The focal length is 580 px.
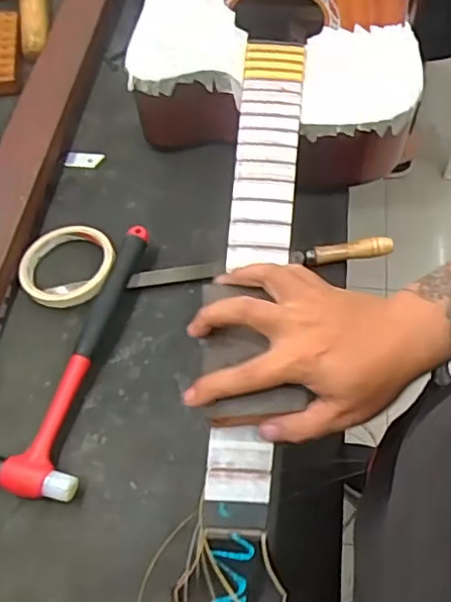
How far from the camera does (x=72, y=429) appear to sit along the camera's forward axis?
0.532 meters

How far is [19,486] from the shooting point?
0.488m

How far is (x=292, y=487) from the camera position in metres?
0.481

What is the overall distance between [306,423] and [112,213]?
0.360 meters

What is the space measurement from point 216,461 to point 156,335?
189 mm

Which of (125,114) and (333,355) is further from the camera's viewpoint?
(125,114)

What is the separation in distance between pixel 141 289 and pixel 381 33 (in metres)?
0.362

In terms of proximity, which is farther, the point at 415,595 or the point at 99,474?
the point at 99,474

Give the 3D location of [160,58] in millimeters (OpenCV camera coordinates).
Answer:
(-61, -237, 578)

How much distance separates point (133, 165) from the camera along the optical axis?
2.190 ft

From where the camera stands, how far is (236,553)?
0.383 metres

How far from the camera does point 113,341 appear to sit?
567 mm

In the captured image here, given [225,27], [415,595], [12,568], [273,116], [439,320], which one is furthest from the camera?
[225,27]

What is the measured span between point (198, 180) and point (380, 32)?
24.6 centimetres

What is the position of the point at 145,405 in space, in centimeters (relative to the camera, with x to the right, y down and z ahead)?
(-6.9, 9.3, 53.2)

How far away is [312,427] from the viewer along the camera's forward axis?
384 millimetres

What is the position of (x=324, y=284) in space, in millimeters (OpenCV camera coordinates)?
(73, -12, 414)

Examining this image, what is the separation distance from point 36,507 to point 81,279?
212mm

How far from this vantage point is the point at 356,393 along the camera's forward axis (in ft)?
1.207

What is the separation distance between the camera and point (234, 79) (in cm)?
57.5

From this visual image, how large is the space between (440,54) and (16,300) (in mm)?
1090

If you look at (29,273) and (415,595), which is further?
(29,273)

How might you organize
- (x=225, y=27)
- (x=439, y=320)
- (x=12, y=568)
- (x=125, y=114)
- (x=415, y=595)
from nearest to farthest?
(x=415, y=595)
(x=439, y=320)
(x=12, y=568)
(x=225, y=27)
(x=125, y=114)
